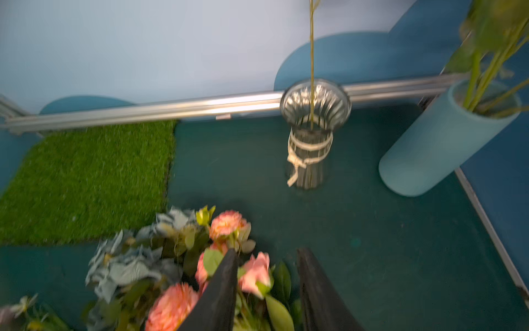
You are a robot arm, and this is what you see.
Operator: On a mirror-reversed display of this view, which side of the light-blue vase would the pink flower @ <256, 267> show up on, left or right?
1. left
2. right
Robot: 2
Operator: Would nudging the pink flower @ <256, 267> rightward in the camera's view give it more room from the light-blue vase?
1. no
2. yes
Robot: 1
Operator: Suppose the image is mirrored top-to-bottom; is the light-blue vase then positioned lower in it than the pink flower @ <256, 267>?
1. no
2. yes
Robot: 2
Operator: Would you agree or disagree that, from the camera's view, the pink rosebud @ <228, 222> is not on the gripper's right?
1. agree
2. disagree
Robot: 1
